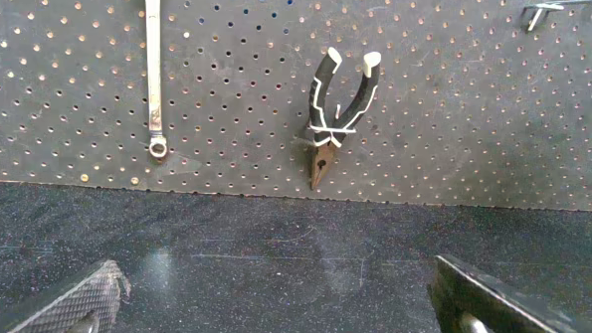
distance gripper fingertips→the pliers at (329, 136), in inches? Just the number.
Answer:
9
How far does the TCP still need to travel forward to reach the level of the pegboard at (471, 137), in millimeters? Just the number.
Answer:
285
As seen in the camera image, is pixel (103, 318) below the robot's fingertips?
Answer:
yep
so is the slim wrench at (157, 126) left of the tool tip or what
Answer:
yep
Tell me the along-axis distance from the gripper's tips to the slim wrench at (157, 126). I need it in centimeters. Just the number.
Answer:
22
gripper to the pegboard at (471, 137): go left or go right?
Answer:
right
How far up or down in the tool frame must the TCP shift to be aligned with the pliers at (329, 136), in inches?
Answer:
down 2
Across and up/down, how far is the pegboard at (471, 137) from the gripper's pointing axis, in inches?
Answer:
right 9 and down 3
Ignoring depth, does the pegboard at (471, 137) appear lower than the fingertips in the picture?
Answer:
nope
